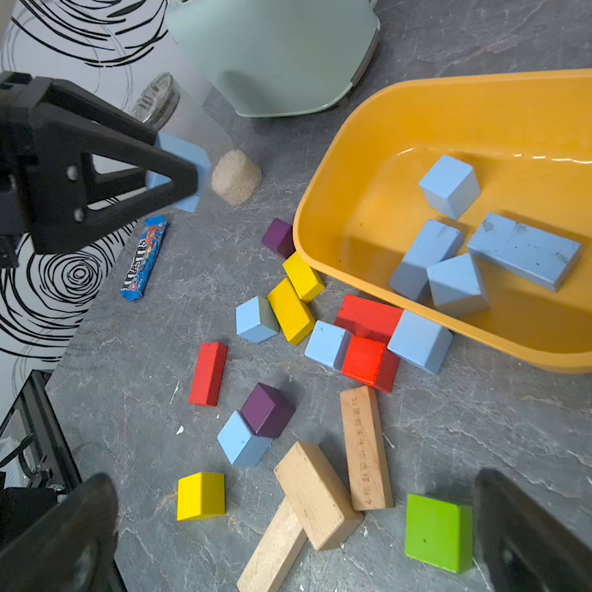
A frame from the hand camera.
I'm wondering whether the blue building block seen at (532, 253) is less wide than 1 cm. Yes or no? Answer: no
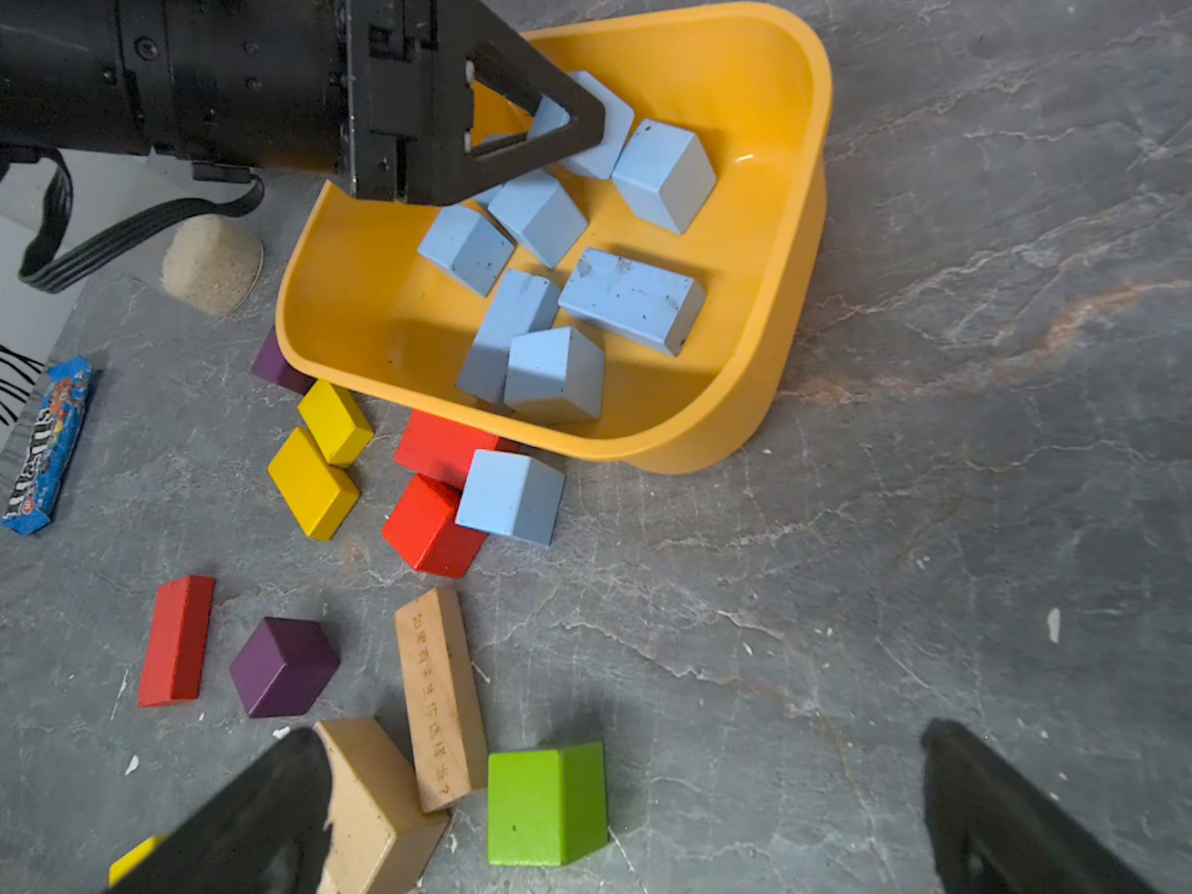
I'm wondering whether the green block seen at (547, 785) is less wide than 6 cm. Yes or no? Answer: yes
